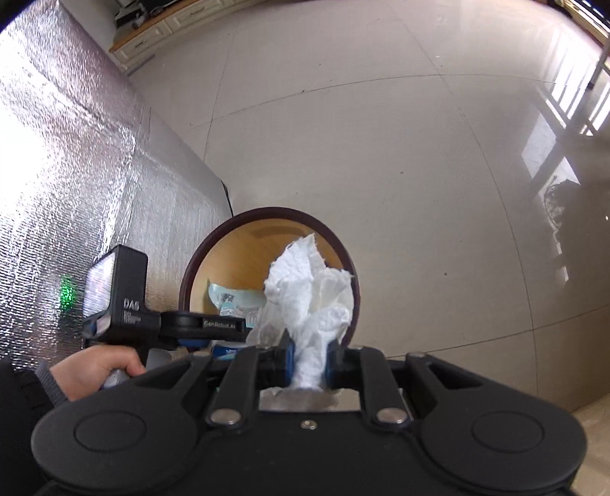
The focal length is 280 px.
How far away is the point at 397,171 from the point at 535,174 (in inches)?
15.60

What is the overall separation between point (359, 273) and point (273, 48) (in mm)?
1034

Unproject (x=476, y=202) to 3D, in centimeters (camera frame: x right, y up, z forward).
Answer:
(38.5, 14.8, 57.2)

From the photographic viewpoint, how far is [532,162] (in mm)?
555

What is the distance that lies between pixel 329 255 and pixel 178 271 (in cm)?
26.8

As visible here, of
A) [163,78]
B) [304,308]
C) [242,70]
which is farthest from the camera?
[163,78]

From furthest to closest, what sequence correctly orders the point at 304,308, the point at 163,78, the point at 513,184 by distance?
the point at 163,78 → the point at 513,184 → the point at 304,308

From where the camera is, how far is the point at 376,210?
0.627 meters

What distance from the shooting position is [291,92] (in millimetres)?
813

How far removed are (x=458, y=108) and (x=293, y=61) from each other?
0.629 metres

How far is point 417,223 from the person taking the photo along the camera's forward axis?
1.953ft

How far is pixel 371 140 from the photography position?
684 mm

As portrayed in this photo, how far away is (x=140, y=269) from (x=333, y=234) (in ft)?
0.758

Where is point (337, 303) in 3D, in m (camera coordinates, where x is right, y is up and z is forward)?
(0.012, -0.017, 0.124)

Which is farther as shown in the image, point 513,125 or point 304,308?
point 513,125

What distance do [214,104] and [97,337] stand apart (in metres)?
0.996

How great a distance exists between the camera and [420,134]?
2.151 feet

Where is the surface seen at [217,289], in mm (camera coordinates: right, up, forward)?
(-141, -36, 407)

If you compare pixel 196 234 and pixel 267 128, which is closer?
pixel 196 234

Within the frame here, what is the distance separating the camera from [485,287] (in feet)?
1.705

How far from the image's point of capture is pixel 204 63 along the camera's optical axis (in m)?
1.055

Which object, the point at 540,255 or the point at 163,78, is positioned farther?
the point at 163,78

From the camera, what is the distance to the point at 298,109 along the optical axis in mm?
780
